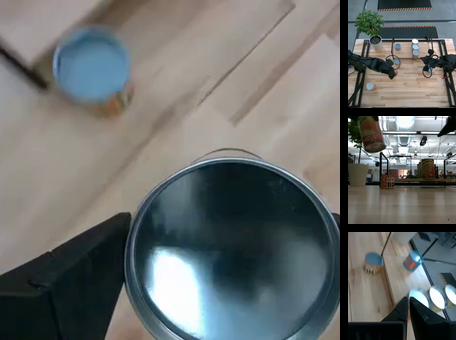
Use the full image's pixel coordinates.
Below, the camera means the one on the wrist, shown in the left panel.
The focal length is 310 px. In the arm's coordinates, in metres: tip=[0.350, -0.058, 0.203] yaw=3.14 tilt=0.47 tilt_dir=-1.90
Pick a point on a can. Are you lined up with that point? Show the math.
Can: at (232, 247)
Going straight down, the gripper lands at: (228, 226)
Offset right in the image ~ -0.002 m
Offset up in the image ~ -0.005 m
Image right, in the arm's axes = (cos(yaw), sin(yaw)) = (cos(3.14), sin(3.14)) = (-1.000, 0.002)
Image up, in the arm's axes = (-sin(yaw), cos(yaw)) = (-0.002, -1.000)
Move = offset right * image right + offset up * image up = -0.002 * (-1.000, 0.002) + (-0.005) * (-0.002, -1.000) = (0.002, 0.005) m
Target = tip + move = (0.350, -0.058) + (0.002, 0.005) = (0.352, -0.053) m
Length of the move = sqrt(0.002**2 + 0.005**2) = 0.005 m
Lined up (within 0.02 m)? 0.005 < 0.02, so yes
